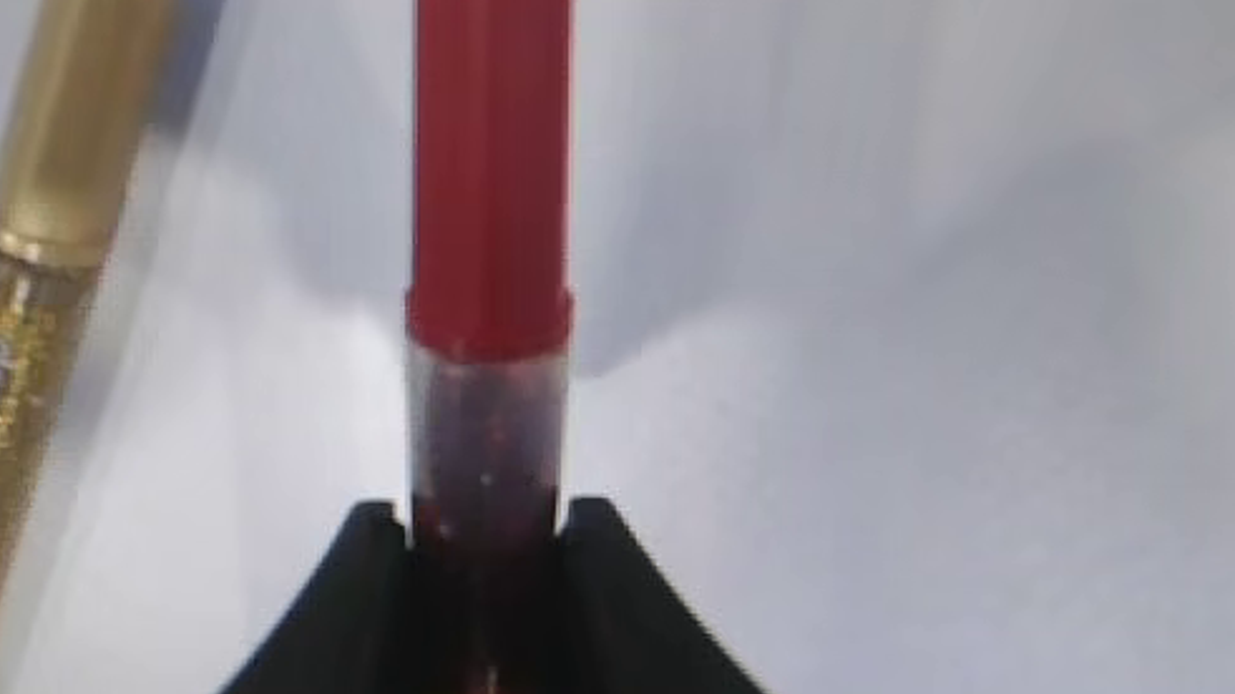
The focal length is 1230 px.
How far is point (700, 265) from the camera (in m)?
0.143
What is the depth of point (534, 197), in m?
0.092
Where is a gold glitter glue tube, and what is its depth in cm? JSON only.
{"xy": [96, 54], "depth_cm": 12.4}
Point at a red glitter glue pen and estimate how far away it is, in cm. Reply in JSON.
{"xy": [489, 300], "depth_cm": 9.4}
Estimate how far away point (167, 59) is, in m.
0.132
